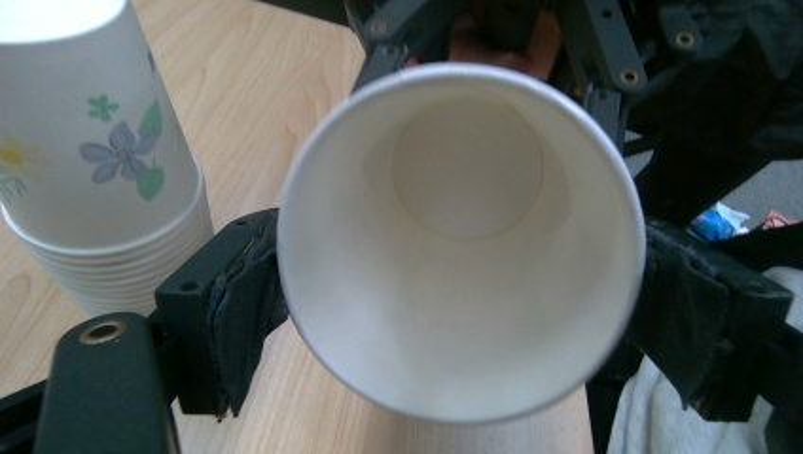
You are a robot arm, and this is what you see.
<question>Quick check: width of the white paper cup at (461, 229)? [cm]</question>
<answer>6 cm</answer>
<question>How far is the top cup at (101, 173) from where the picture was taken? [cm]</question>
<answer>14 cm</answer>
